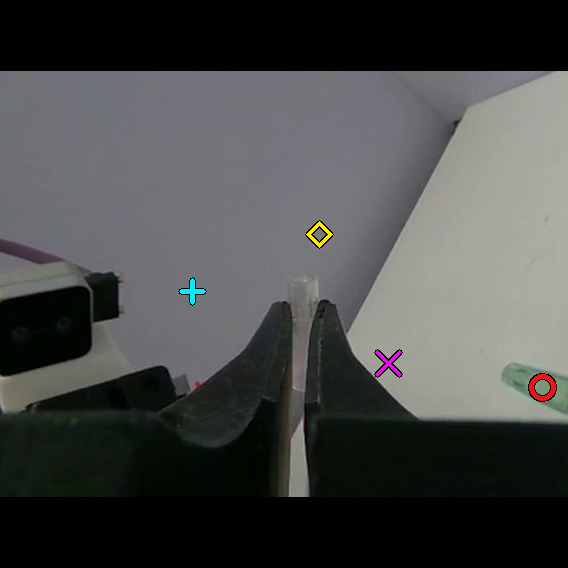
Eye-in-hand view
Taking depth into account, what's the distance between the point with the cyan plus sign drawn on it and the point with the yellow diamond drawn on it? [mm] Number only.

218

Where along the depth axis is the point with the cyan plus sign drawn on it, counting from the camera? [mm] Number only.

809

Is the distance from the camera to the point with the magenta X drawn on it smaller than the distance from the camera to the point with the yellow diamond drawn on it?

yep

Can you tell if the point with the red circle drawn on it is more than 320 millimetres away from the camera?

yep

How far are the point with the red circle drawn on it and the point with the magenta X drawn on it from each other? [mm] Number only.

258

